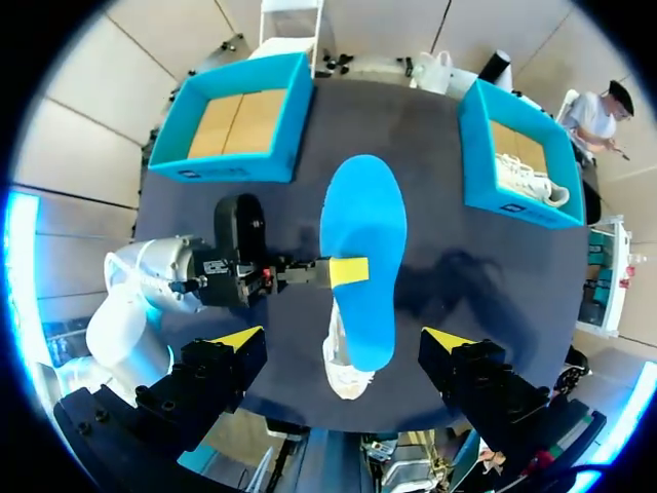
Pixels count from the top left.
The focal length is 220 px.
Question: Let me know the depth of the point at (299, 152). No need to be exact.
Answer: 0.47 meters

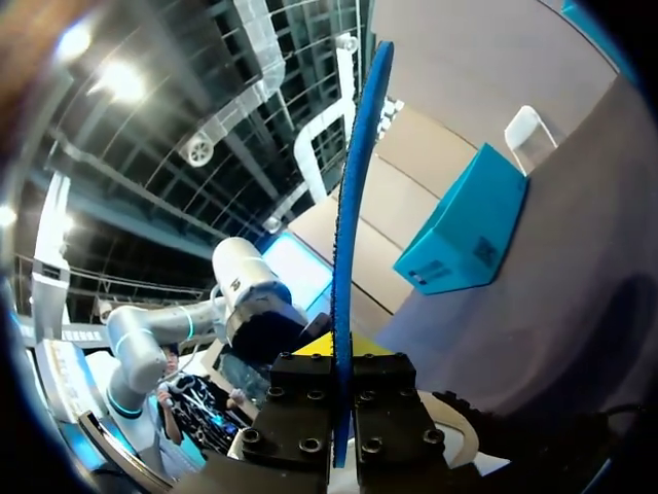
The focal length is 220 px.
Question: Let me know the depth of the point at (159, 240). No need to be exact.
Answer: 3.28 meters

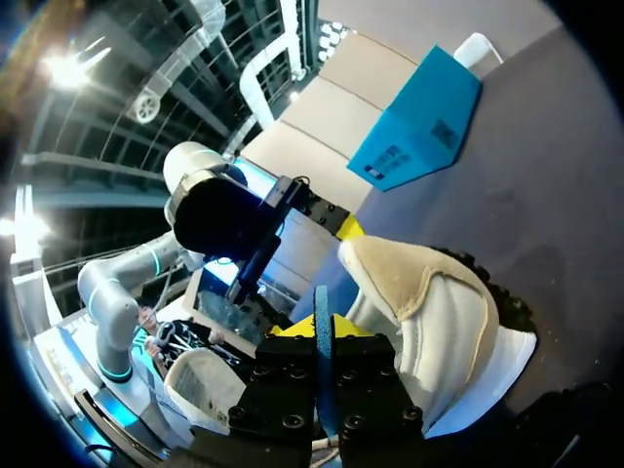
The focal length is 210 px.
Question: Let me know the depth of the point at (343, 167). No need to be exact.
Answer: 2.07 meters

